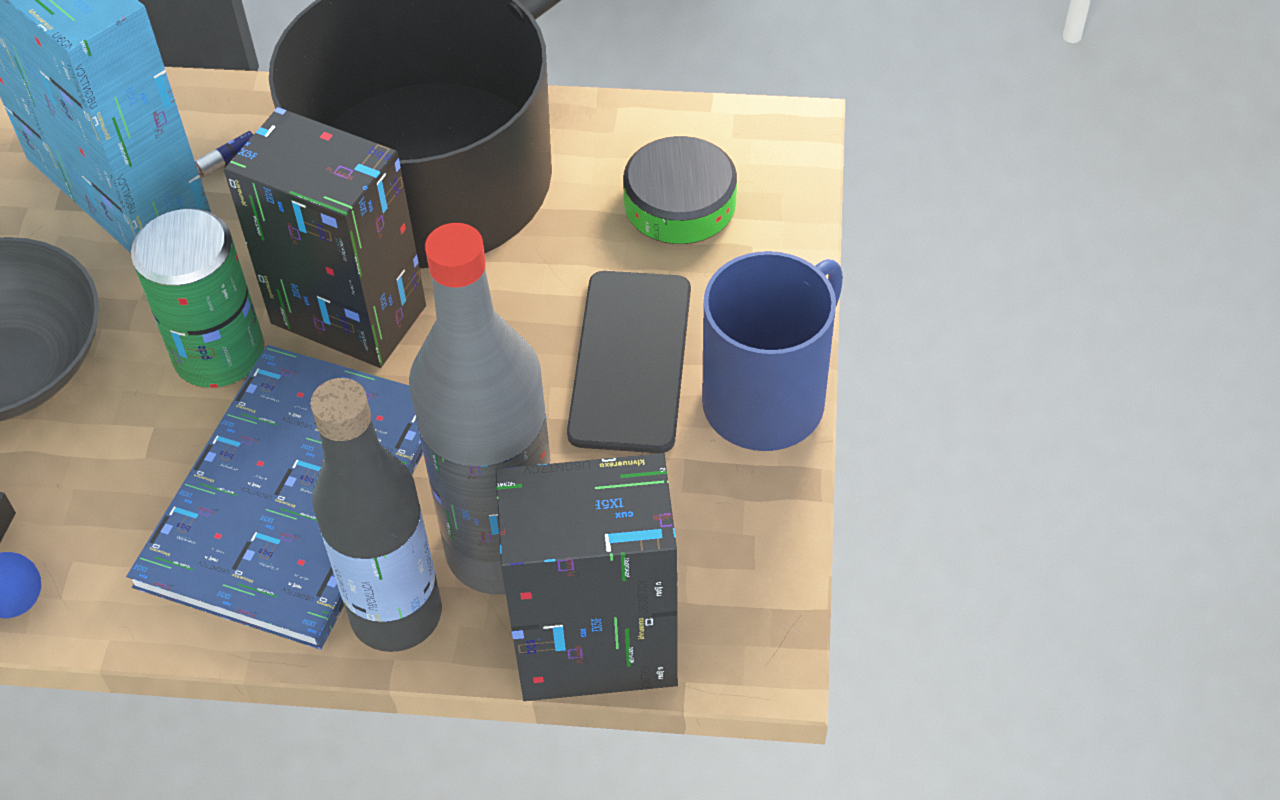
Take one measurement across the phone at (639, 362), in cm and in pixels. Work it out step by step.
Physical span ≈ 7.3 cm
Opposite edges: (578, 356), (682, 367)
Apparent span = √((682 − 578)² + (367 − 356)²) = 105 px
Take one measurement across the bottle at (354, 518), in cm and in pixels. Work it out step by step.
Physical span ≈ 5.8 cm
Opposite edges: (319, 527), (418, 502)
Apparent span = √((418 − 319)² + (527 − 502)²) = 102 px
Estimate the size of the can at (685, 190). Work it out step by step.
Physical span ≈ 8.3 cm
Opposite edges: (623, 190), (736, 190)
Apparent span = 736 − 623 = 113 px
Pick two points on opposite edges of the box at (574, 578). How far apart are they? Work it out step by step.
Physical span ≈ 9.6 cm
Opposite edges: (504, 585), (676, 569)
Apparent span = √((676 − 504)² + (585 − 569)²) = 173 px
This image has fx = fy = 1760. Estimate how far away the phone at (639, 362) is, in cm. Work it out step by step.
Distance from the camera = focal length × physical span / apparent span = 1760 × 7.3 / 105 = 122.4 cm
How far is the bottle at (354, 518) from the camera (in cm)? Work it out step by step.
Distance from the camera = focal length × physical span / apparent span = 1760 × 5.8 / 102 = 100.1 cm
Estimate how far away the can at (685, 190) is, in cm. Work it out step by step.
Distance from the camera = focal length × physical span / apparent span = 1760 × 8.3 / 113 = 129.3 cm
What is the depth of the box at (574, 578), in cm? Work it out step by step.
Distance from the camera = focal length × physical span / apparent span = 1760 × 9.6 / 173 = 97.7 cm
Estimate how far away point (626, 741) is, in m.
2.022
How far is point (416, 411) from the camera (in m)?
1.007
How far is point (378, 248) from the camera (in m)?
1.174
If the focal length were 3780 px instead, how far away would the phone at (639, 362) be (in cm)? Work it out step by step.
Distance from the camera = focal length × physical span / apparent span = 3780 × 7.3 / 105 = 262.8 cm
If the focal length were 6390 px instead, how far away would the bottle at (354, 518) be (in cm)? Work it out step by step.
Distance from the camera = focal length × physical span / apparent span = 6390 × 5.8 / 102 = 363.4 cm
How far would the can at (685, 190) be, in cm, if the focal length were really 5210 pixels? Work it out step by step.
Distance from the camera = focal length × physical span / apparent span = 5210 × 8.3 / 113 = 382.7 cm
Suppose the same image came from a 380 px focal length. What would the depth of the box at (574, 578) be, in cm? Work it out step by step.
Distance from the camera = focal length × physical span / apparent span = 380 × 9.6 / 173 = 21.1 cm
